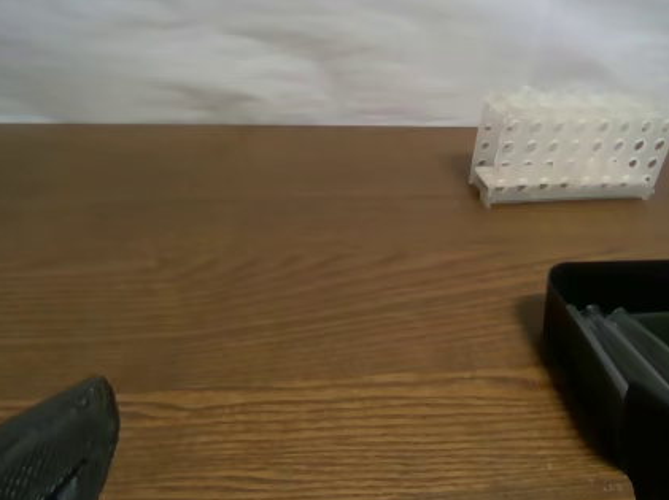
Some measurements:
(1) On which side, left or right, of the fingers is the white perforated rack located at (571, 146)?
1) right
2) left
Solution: 1) right
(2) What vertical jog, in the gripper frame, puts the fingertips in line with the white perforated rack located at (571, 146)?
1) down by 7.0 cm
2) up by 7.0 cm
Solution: 1) down by 7.0 cm
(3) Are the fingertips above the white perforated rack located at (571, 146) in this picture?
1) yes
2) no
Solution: 2) no
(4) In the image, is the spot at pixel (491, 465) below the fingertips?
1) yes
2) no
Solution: 1) yes
